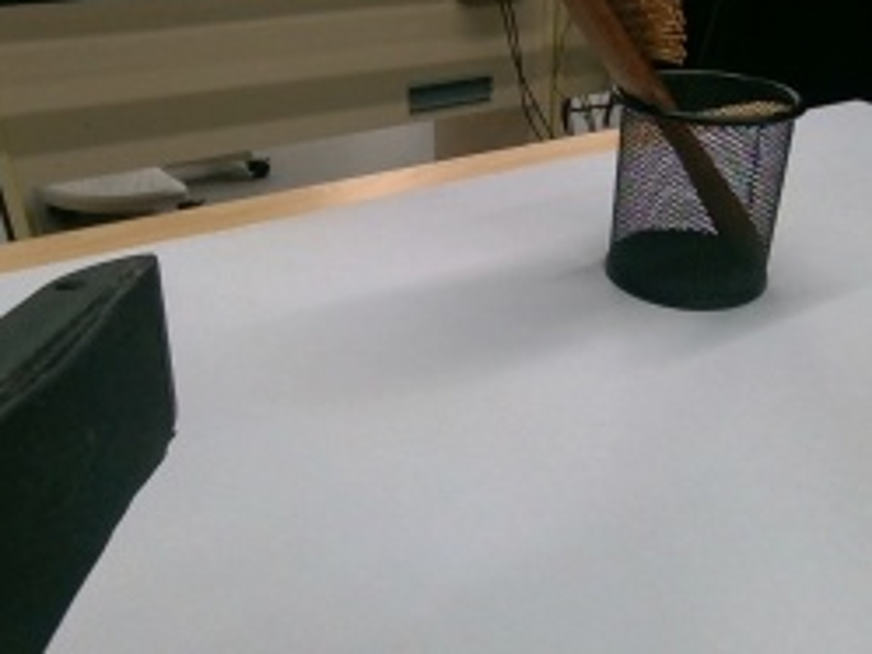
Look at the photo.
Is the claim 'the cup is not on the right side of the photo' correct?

no

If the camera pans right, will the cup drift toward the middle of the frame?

yes

